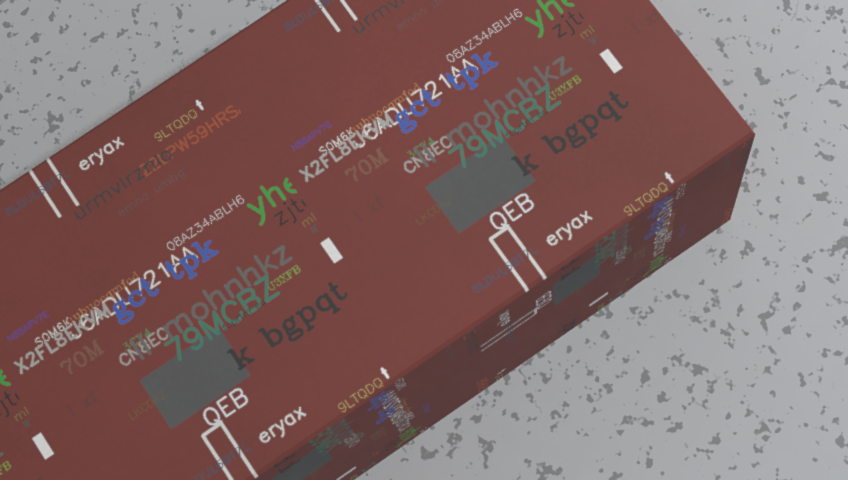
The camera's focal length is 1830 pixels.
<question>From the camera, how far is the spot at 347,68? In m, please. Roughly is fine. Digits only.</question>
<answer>0.39</answer>
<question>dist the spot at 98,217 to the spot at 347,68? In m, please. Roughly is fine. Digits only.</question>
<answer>0.06</answer>
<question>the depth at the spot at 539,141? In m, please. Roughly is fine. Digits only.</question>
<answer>0.38</answer>
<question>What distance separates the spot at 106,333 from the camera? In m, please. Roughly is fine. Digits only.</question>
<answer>0.38</answer>
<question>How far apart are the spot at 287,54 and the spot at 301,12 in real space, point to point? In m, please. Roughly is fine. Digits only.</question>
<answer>0.01</answer>
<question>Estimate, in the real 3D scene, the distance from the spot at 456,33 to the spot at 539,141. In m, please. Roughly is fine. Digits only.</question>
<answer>0.03</answer>
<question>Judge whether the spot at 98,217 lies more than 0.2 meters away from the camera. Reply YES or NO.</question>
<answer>YES</answer>
